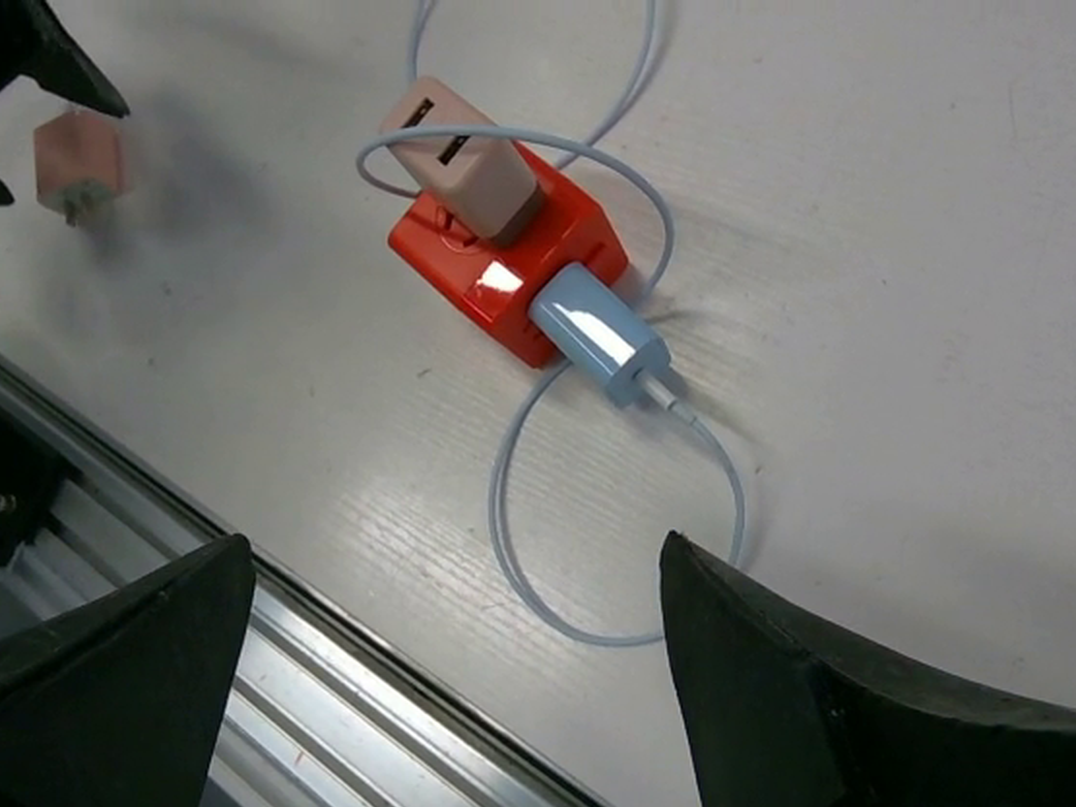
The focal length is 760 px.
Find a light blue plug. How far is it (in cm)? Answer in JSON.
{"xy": [582, 315], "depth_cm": 26.2}
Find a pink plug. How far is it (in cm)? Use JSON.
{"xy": [78, 150], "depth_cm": 40.8}
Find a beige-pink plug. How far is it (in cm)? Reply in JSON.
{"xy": [483, 179], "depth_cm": 23.2}
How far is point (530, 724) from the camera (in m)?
0.302
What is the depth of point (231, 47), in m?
0.412
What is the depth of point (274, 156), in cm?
39.0
